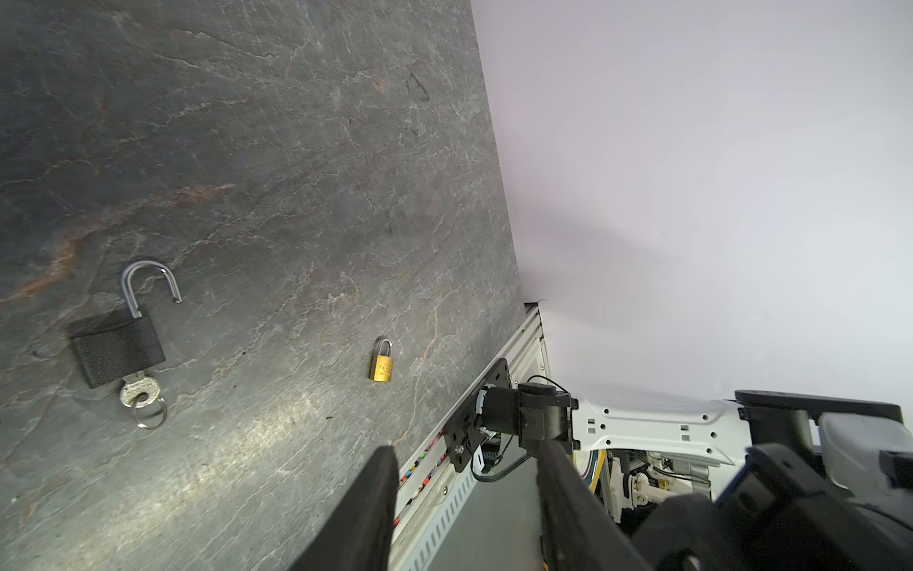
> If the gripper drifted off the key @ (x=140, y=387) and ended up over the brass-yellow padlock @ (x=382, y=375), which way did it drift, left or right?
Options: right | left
right
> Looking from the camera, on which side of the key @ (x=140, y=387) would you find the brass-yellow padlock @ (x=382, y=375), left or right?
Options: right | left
right
